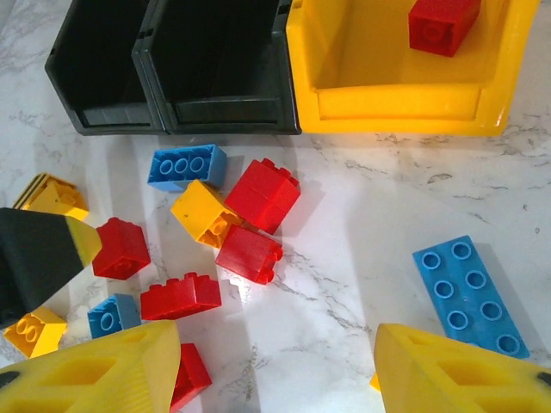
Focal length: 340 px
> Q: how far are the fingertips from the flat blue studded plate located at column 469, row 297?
around 5.1 inches
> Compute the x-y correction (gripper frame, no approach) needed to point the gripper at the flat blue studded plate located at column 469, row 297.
3.9 inches to the right and 1.7 inches down
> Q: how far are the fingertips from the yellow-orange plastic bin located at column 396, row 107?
around 6.4 inches
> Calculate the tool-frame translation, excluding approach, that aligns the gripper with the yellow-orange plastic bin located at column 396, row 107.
2.8 inches to the right and 1.7 inches up
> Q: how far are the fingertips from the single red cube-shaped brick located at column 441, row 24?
around 8.7 inches
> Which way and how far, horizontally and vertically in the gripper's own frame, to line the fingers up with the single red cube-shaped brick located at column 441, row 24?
4.1 inches to the right and 3.5 inches up
